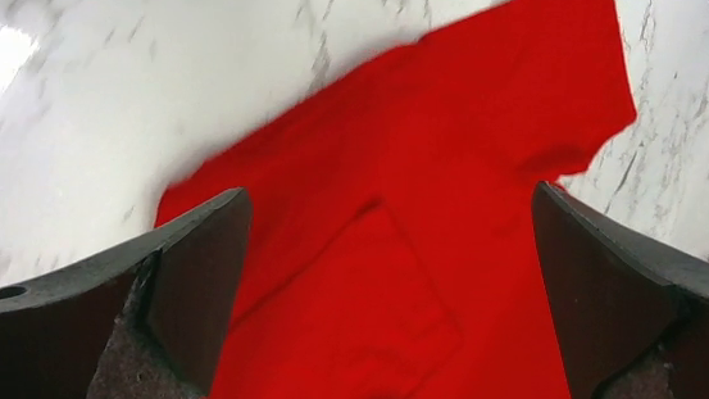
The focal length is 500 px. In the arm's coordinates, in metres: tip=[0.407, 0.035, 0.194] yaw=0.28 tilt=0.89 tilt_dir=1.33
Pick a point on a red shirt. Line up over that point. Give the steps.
Red shirt: pixel (391, 311)
Where the gripper would land: (236, 132)
Gap right in the image ≈ 0.107 m
Gap up in the image ≈ -0.143 m
Image right, in the arm's axes = (cos(yaw), sin(yaw)) = (cos(0.28), sin(0.28)) = (0.961, 0.276)
Image up, in the arm's axes = (-sin(yaw), cos(yaw)) = (-0.276, 0.961)
Move = gap right * image right + gap up * image up = 0.107 * (0.961, 0.276) + (-0.143) * (-0.276, 0.961) = (0.142, -0.108) m
Goal = tip + move = (0.407, 0.035) + (0.142, -0.108) = (0.549, -0.073) m
Length of the move = sqrt(0.142^2 + (-0.108)^2) = 0.178 m
Already lined up (within 0.02 m)? 0.178 >= 0.02, so no
